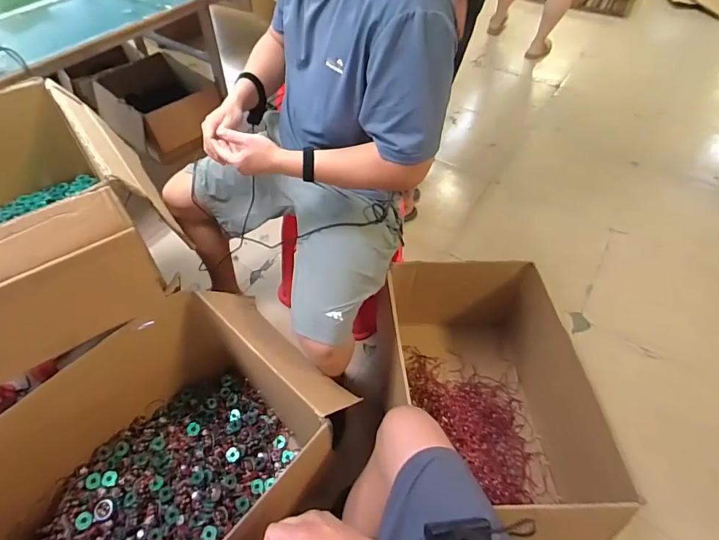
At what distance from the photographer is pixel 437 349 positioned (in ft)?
4.50

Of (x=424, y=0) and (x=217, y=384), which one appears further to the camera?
(x=217, y=384)

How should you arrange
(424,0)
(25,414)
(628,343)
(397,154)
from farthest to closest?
(628,343) → (25,414) → (397,154) → (424,0)

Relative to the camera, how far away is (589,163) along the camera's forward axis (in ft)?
6.23

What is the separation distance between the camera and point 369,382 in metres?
1.29

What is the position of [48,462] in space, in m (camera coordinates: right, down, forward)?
(-0.737, 0.453, 0.940)

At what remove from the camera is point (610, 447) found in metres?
0.94

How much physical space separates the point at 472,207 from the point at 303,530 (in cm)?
174.7

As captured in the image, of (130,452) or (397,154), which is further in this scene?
(130,452)

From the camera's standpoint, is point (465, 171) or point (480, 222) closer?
point (480, 222)

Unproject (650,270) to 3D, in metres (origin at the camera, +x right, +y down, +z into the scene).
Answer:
(1.017, -0.007, 1.544)

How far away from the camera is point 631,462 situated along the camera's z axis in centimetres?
149.9

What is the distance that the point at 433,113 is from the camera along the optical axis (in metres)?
0.67

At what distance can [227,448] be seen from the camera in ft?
3.58

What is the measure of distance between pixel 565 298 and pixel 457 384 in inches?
23.13

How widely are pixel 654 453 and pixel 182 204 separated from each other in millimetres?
1640

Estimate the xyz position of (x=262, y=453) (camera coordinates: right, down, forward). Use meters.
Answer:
(-0.267, 0.491, 1.124)

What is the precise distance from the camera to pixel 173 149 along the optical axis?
1812 millimetres

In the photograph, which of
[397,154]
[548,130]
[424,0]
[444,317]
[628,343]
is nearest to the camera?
[424,0]

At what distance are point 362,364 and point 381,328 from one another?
182mm

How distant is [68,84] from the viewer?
6.130 ft

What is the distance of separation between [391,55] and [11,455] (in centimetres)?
110.5

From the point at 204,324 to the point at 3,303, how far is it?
0.44 metres
